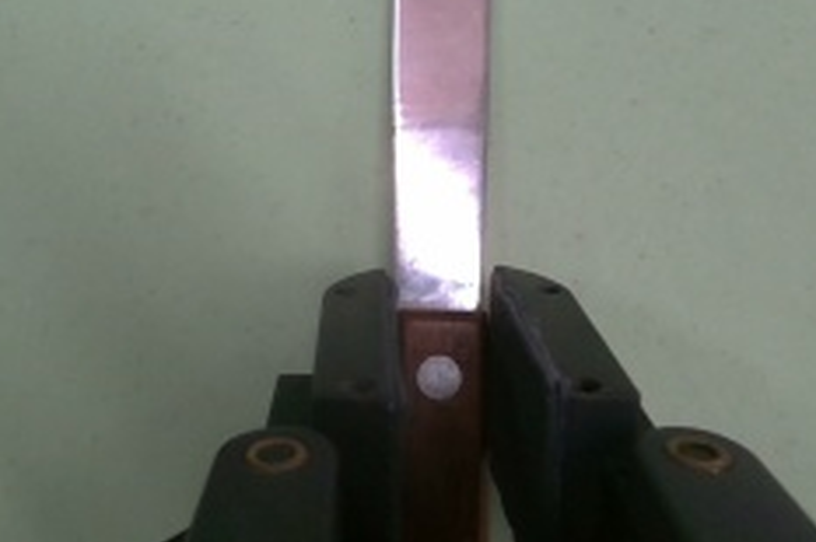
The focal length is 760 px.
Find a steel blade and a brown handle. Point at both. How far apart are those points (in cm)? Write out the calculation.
Steel blade: pixel (443, 96), depth ~ 11.8 cm
Brown handle: pixel (439, 484), depth ~ 8.9 cm
Difference in the image plane ~ 5.3 cm
Depth difference = 11.8 - 8.9 = 2.9 cm
Distance = sqrt(difference in the image plane**2 + depth difference**2) = sqrt(5.3**2 + 2.9**2) = 6.0 cm
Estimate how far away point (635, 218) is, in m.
0.12
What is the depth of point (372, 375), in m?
0.07
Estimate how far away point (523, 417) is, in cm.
7.9
